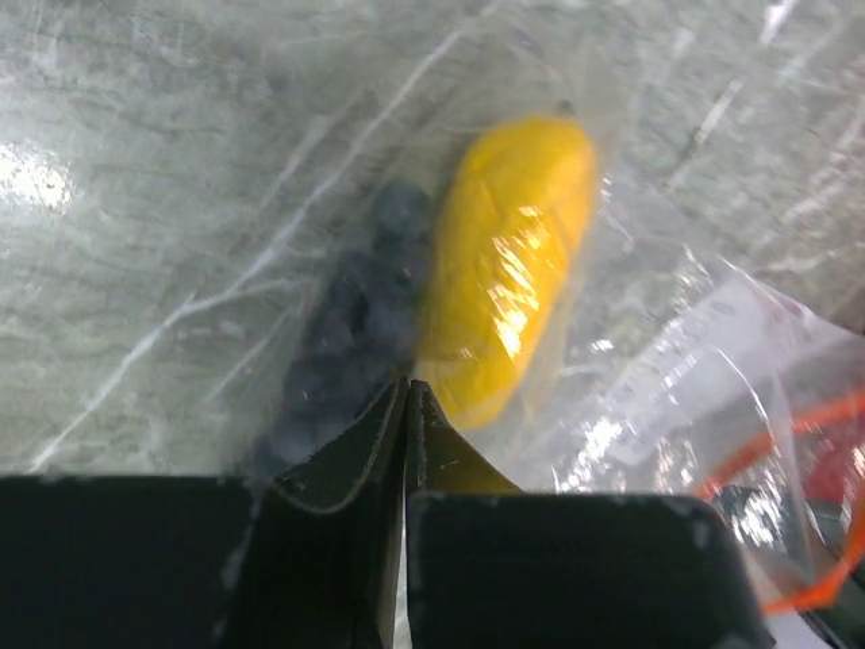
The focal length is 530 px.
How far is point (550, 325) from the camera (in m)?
0.243
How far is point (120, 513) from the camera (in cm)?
3.2
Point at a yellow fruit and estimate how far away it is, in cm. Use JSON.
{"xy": [511, 257], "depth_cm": 15.6}
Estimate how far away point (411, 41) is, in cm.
16.0
